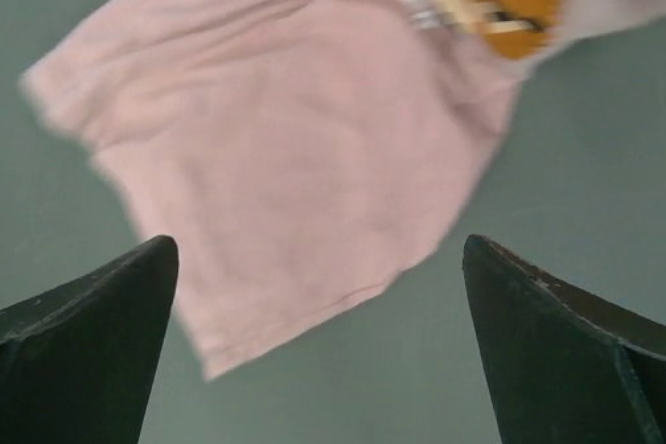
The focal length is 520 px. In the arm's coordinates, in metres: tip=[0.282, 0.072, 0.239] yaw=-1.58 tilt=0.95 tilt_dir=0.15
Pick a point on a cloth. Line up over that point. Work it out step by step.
Cloth: at (292, 98)
Where the gripper would land: (390, 221)
Error right in the image: about -0.073 m
Error up in the image: about 0.090 m
Image right, in the arm's axes = (cos(yaw), sin(yaw)) = (cos(-1.58), sin(-1.58)) = (-0.009, -1.000)
Image up, in the arm's axes = (-sin(yaw), cos(yaw)) = (1.000, -0.009)
Move = error right * image right + error up * image up = -0.073 * (-0.009, -1.000) + 0.090 * (1.000, -0.009) = (0.091, 0.072) m
New position = tip + move = (0.282, 0.072) + (0.091, 0.072) = (0.373, 0.144) m
Distance to move = sqrt(0.091^2 + 0.072^2) = 0.116 m
Lined up before the move (within 0.02 m)? 0.116 >= 0.02, so no
